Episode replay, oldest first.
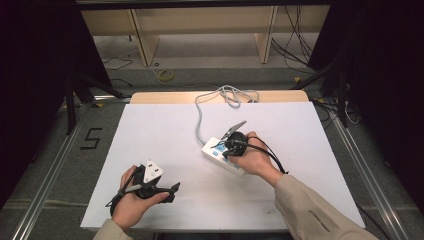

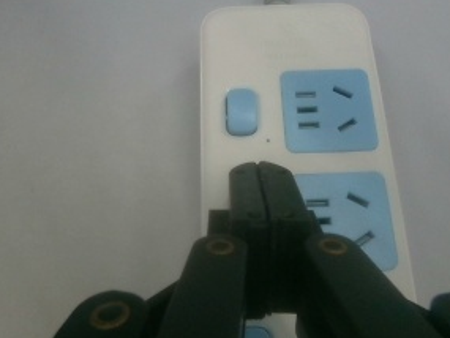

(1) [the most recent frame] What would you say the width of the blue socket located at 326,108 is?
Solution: My estimate is 3.4 cm.
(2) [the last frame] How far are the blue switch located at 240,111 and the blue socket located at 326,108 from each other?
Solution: Looks like 3.3 cm.
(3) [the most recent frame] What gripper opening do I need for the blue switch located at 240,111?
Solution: 1.2 cm or so.
